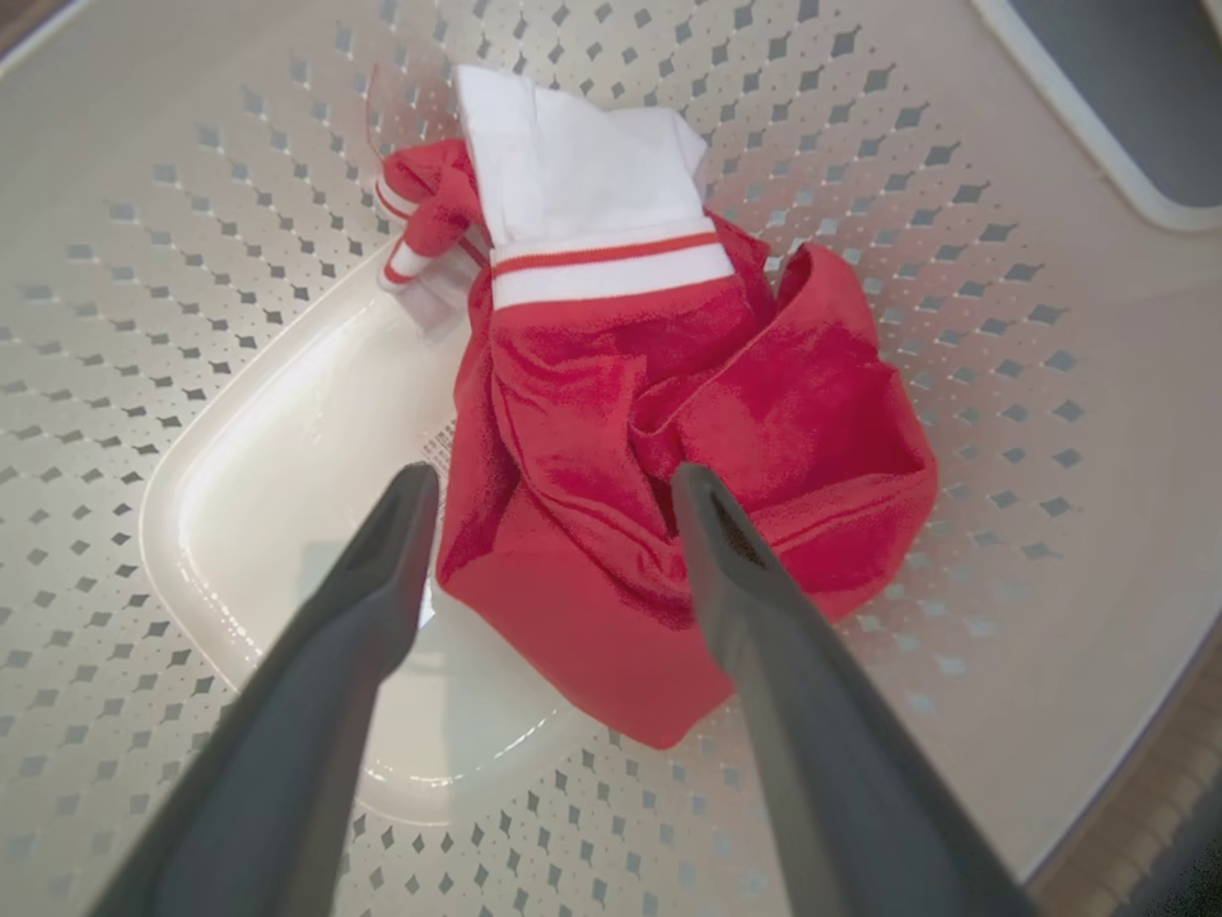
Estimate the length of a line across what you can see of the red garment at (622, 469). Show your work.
True size ≈ 14.0 cm
Edge pixels: (455, 595), (861, 291)
Apparent size = sqrt((861 - 455)^2 + (595 - 291)^2) = 507 px
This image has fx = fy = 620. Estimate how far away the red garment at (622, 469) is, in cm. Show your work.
Depth = focal length * true size / apparent size = 620 * 14.0 / 507 = 17.1 cm
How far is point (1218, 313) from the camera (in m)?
0.12
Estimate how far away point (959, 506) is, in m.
0.17
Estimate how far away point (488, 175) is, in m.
0.16
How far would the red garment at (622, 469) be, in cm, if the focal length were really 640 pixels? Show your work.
Depth = focal length * true size / apparent size = 640 * 14.0 / 507 = 17.7 cm
